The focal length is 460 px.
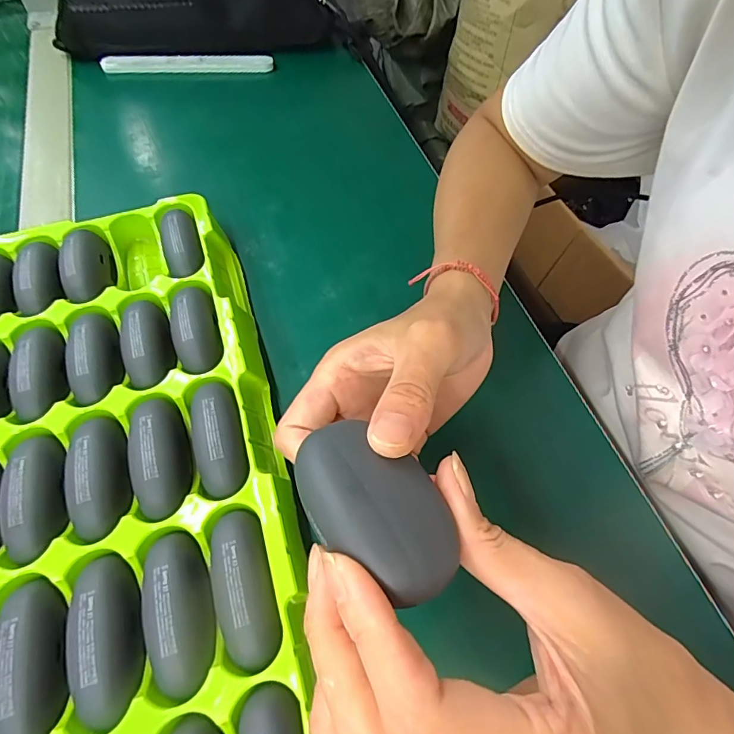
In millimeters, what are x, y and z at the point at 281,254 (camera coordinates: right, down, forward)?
(-66, -87, 355)

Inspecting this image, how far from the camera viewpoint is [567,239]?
832 millimetres

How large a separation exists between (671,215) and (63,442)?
34.0cm

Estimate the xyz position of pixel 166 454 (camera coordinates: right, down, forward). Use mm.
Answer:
(-101, 44, 235)

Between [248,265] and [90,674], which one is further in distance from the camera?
[248,265]

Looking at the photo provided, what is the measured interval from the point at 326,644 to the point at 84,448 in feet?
0.558

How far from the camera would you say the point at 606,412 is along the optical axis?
355 mm

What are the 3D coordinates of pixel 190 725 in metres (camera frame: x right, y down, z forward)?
(-0.070, 0.142, 0.186)

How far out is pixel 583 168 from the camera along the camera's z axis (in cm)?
31.3

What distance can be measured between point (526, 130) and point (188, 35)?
15.47 inches

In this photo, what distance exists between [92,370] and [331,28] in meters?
0.449

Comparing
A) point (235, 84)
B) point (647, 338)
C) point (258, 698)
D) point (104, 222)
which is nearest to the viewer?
point (258, 698)

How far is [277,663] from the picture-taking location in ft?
0.644

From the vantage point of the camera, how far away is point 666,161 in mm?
235

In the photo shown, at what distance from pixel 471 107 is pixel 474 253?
1066mm

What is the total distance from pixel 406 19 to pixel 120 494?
136.9 cm

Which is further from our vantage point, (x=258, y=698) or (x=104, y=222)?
(x=104, y=222)

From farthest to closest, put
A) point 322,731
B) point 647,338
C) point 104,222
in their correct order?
point 104,222, point 647,338, point 322,731

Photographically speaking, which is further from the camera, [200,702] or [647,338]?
[647,338]

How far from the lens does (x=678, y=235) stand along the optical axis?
228 mm

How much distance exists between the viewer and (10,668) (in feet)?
0.623

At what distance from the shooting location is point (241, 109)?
0.456m

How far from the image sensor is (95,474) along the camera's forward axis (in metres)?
0.230
